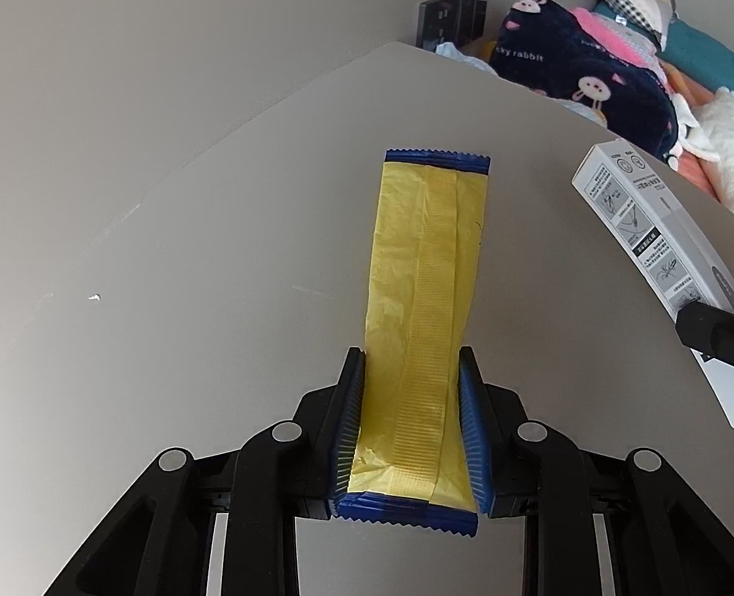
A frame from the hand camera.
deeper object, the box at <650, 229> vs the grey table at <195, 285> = the grey table
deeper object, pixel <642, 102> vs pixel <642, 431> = pixel <642, 102>
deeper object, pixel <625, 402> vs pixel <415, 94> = pixel <415, 94>
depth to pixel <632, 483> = 5.5 cm
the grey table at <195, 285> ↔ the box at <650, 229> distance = 22.7 cm
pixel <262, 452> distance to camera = 7.4 cm
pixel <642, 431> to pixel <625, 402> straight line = 2.0 cm
